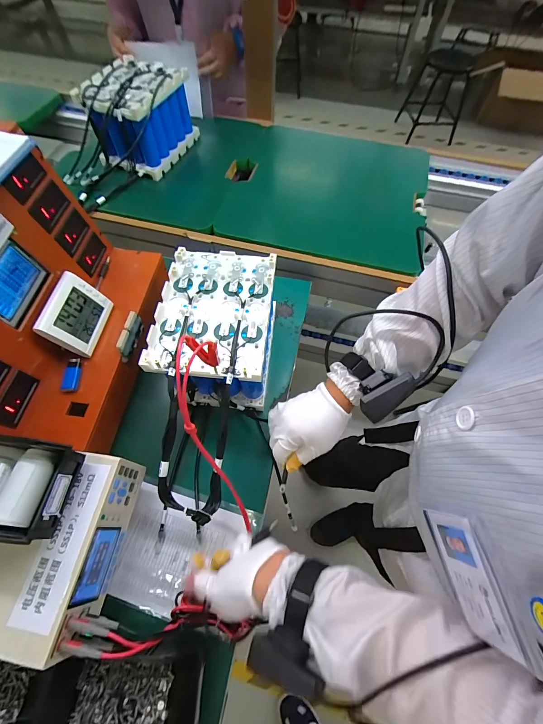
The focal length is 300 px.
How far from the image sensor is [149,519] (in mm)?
481

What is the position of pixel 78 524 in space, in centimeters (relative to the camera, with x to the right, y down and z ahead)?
(-23.6, 19.8, 37.2)

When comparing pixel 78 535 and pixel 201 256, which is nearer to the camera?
pixel 78 535

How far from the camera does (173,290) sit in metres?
0.504

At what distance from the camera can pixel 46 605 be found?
13.23 inches

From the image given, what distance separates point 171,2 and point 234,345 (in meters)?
0.978

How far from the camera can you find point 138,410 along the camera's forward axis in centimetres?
55.7

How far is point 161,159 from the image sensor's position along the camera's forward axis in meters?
0.796

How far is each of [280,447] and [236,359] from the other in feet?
0.458

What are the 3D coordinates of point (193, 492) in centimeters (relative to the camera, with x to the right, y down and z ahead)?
(-13.1, 21.9, 51.1)

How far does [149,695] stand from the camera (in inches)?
15.45

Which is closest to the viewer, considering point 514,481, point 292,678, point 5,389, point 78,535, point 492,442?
point 514,481

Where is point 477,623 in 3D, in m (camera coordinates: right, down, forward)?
(0.160, 0.203, 0.237)

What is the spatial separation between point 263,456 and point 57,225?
1.692 ft

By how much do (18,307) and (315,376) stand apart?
1.138 meters

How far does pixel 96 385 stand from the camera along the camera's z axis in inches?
19.78

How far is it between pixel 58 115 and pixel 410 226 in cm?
123.3

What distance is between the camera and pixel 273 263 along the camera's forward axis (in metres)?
0.522

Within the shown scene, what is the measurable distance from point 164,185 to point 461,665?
101.2cm

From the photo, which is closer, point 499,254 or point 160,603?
point 499,254

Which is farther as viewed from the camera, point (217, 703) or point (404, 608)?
point (217, 703)

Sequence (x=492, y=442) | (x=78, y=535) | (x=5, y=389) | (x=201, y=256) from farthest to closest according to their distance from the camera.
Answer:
1. (x=201, y=256)
2. (x=5, y=389)
3. (x=78, y=535)
4. (x=492, y=442)

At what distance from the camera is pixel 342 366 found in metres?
0.410
